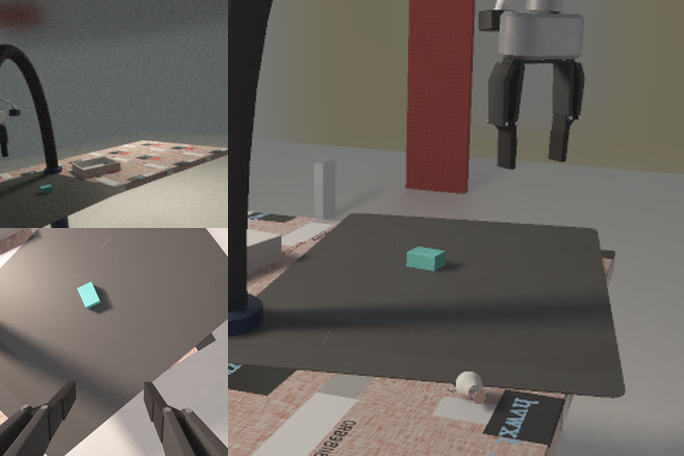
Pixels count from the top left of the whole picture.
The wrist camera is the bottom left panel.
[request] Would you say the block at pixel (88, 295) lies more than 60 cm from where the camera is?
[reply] no
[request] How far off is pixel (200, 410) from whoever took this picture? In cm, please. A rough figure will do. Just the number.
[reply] 97
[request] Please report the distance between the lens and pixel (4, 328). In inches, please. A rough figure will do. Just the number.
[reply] 12
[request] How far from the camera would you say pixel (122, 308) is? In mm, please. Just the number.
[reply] 296
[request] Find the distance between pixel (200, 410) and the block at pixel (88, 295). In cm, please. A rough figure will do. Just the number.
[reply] 113
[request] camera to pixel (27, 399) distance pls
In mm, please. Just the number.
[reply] 321
